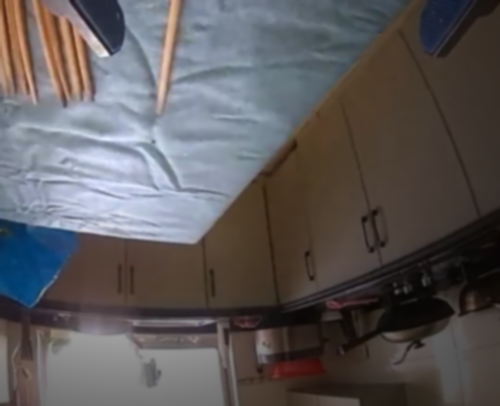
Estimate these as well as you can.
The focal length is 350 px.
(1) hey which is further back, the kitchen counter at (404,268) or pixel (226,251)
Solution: Pixel (226,251)
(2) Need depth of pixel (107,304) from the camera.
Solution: 1.40 m
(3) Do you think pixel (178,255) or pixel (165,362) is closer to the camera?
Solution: Pixel (178,255)
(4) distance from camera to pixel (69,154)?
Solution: 0.38 m
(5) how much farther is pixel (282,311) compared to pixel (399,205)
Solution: 0.65 m
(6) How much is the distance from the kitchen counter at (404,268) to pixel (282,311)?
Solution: 0.82 m
